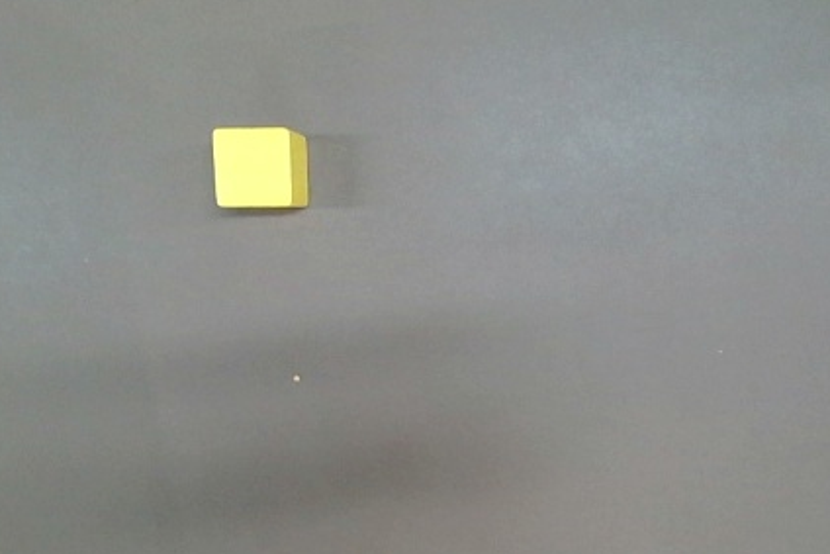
- Please work out how wide the yellow block located at column 259, row 161 is. Answer in mm.
- I'd say 58 mm.
